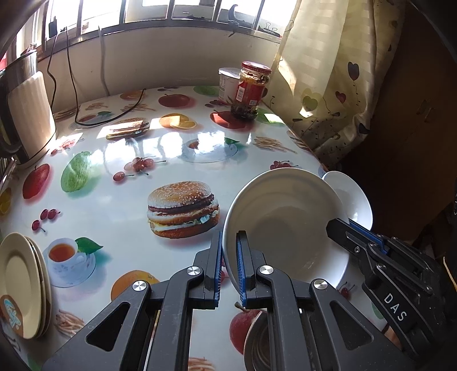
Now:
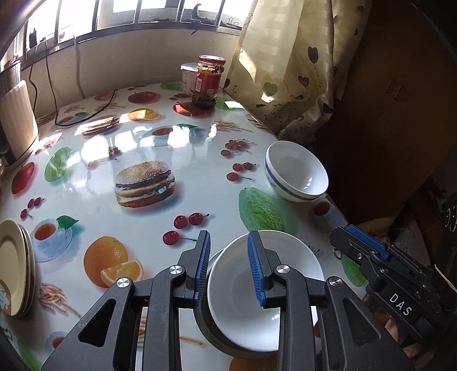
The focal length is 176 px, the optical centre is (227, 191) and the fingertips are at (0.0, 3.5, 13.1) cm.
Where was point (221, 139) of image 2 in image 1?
[265, 159]
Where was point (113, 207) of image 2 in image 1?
[145, 234]
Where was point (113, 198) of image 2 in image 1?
[146, 224]
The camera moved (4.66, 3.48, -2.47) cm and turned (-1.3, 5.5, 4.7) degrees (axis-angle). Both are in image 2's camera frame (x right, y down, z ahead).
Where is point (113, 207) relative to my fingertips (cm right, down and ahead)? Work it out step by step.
In image 1: (145, 234)
Lens distortion: too large to triangulate
Depth by eye ~ 20.3 cm
Right of the camera ~ -15.6 cm
Down from the camera ~ 2.1 cm
Offset = (right, down, depth) - fingertips = (-15.6, 2.1, 20.3) - (0.0, 3.5, 13.1) = (-15.6, -1.4, 7.2) cm
Between the fingers? no
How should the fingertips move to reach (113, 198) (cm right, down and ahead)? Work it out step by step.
In image 1: (146, 224)
Lens distortion: too large to triangulate
Depth by eye ~ 21.1 cm
Right of the camera ~ -16.0 cm
Down from the camera ~ 0.9 cm
Offset = (right, down, depth) - fingertips = (-16.0, 0.9, 21.1) - (0.0, 3.5, 13.1) = (-16.0, -2.6, 8.0) cm
Between the fingers? no
